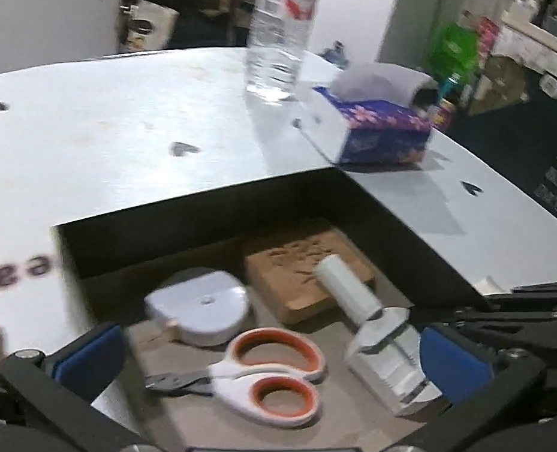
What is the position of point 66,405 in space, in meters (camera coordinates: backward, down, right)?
(-0.072, 0.033, -0.039)

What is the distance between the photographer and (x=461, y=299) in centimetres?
24.6

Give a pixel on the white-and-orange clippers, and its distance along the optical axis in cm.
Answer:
(267,374), 23.3 cm

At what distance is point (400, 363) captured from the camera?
0.246 m

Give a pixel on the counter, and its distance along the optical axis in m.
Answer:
[33, 144], 0.365 m

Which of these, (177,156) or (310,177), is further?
(177,156)

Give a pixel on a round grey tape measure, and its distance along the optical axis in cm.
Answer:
[201,306], 25.1 cm

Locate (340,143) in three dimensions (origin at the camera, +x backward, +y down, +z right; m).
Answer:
(-0.426, -0.079, 0.060)

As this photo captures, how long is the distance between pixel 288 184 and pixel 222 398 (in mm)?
140

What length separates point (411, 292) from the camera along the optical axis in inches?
10.98

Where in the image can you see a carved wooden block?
(304, 271)

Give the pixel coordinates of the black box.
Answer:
[213, 217]

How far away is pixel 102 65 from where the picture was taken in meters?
0.523

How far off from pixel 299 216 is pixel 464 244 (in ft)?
0.577

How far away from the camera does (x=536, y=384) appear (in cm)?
8.0

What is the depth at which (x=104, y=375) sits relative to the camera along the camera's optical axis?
0.115 m

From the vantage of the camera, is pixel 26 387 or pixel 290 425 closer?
pixel 26 387

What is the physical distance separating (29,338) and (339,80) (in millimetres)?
346

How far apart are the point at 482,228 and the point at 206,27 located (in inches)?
37.40

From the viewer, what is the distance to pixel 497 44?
1.387 m

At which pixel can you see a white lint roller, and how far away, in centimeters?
(369,324), 25.1 centimeters

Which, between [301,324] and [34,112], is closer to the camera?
[301,324]

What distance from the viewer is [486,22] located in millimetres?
1672
